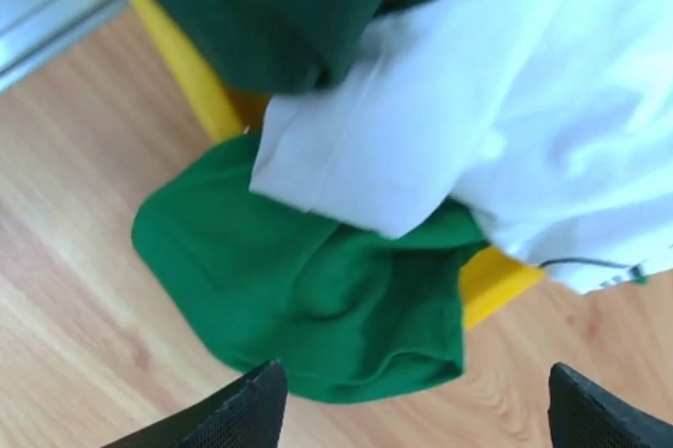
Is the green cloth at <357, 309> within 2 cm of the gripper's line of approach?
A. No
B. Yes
A. No
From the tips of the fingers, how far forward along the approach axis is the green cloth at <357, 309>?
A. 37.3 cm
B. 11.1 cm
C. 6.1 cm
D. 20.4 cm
C. 6.1 cm
